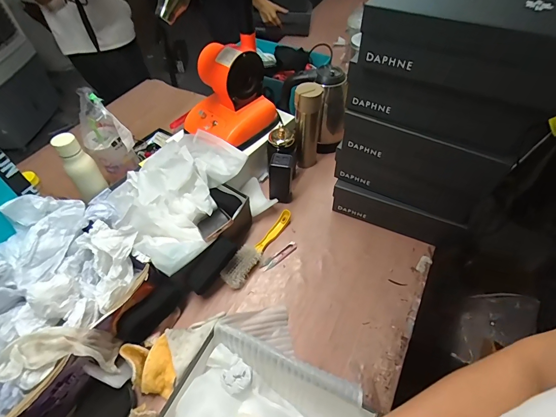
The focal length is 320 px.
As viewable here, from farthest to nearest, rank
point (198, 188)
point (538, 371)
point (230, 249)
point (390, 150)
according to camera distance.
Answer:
point (198, 188)
point (230, 249)
point (390, 150)
point (538, 371)

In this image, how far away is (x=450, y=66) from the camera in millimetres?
459

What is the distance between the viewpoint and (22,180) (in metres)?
0.617

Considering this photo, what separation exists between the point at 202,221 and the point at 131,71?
981 millimetres

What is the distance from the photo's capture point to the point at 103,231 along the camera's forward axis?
0.600 m

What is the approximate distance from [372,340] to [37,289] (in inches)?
23.66

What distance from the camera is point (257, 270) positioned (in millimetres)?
739

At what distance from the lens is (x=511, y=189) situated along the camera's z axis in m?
0.819

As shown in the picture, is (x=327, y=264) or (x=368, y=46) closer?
(x=368, y=46)

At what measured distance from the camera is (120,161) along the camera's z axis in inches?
31.61

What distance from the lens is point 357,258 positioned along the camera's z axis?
750 millimetres

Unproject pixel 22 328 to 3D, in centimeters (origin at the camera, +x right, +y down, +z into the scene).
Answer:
(-41.8, 19.6, 53.1)

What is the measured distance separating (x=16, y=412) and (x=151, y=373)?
186mm

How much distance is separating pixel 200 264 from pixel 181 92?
780 millimetres

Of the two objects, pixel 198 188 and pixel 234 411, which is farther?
pixel 198 188

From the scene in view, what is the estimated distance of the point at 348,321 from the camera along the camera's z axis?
2.172 ft

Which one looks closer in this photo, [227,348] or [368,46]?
[368,46]

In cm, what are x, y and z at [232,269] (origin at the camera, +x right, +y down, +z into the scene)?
(-10.1, 13.3, 71.2)

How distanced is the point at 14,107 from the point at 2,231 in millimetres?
1754

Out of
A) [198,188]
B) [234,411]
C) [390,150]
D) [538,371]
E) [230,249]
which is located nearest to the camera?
[538,371]

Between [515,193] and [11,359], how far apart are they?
1.078 metres

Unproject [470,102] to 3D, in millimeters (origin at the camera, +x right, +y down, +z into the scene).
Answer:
(294, -163, 496)

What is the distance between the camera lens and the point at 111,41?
1307 millimetres
